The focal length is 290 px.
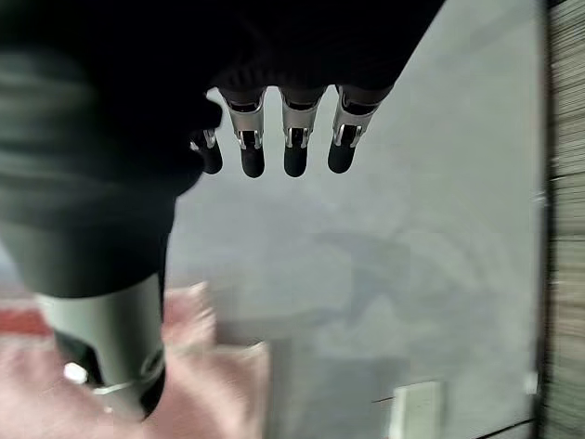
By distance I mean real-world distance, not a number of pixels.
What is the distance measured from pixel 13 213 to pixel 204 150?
8.9 centimetres

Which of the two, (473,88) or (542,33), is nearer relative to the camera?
(473,88)

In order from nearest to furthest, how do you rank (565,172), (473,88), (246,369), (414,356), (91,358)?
(91,358) < (246,369) < (414,356) < (473,88) < (565,172)

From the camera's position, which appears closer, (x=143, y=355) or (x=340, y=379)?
(x=143, y=355)

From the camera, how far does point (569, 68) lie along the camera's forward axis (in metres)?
0.640

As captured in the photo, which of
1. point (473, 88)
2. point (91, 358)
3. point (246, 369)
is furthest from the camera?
point (473, 88)

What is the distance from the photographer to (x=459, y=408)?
0.464m

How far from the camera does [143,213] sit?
0.193 ft

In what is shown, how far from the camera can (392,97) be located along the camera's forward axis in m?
0.420

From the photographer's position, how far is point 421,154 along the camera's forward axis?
0.443 meters

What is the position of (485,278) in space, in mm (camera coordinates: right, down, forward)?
(324, 101, 508)

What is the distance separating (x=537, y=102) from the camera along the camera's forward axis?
611mm

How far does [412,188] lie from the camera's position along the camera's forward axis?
433 millimetres

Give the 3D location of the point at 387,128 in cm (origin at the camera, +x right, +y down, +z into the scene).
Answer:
(13.0, -12.4, 41.4)

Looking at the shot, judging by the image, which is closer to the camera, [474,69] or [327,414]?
[327,414]

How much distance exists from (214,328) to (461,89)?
0.514 metres

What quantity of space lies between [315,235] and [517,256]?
1.444 feet

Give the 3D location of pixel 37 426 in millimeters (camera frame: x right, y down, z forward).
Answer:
(-206, 167, 216)

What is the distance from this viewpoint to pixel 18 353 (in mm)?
214

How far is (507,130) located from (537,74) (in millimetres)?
174

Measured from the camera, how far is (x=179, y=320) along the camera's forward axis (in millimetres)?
272

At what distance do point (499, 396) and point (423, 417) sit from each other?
194 millimetres

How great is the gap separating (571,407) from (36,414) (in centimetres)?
79.7
